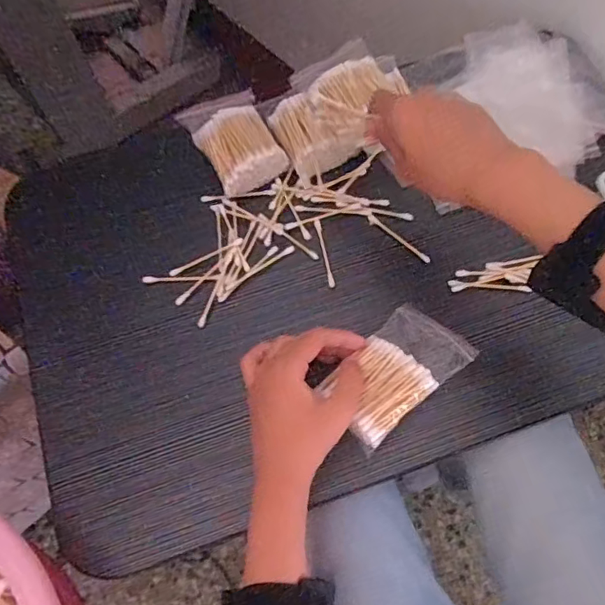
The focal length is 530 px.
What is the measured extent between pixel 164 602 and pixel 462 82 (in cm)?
81.2

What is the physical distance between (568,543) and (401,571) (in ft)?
0.424

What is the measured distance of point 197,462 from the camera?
47.8 cm

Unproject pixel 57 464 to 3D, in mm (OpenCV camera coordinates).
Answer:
(-187, 128, 415)

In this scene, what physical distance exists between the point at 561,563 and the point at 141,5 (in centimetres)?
147.4

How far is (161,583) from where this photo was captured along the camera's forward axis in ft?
2.609

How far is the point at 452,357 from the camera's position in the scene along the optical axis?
15.47 inches

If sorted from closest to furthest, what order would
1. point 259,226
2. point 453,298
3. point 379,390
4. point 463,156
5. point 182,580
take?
point 463,156, point 379,390, point 453,298, point 259,226, point 182,580

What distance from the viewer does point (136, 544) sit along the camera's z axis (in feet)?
1.347

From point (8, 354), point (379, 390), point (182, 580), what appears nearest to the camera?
point (379, 390)

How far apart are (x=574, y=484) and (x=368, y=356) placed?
0.186 meters

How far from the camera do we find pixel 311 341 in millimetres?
379

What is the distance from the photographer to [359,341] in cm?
40.0

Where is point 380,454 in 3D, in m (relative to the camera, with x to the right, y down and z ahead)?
(0.062, 0.122, 0.400)

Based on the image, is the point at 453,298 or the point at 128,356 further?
the point at 128,356

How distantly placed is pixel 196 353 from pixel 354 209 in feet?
0.647

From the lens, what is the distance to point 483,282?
43.7cm

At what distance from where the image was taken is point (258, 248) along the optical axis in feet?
1.570

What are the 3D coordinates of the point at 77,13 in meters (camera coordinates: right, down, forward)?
(-0.487, -0.623, 1.371)

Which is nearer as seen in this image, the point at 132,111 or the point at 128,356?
the point at 128,356

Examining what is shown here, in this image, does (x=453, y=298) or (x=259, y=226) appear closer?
(x=453, y=298)

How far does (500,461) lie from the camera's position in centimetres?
39.3

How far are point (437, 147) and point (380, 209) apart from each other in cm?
13.9
